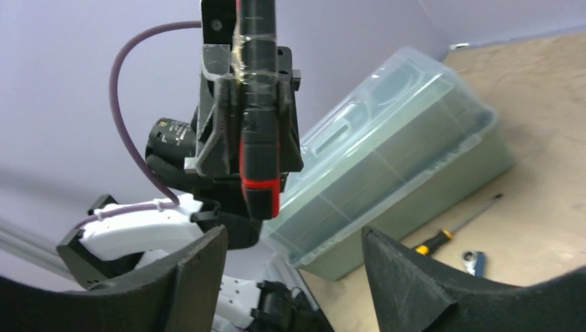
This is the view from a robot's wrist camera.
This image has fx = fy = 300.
Fingertips to the box seen at (405,149): how far?
337 millimetres
For alignment with the yellow-and-black screwdriver seen at (430,245), is a left correction of the hand required?
no
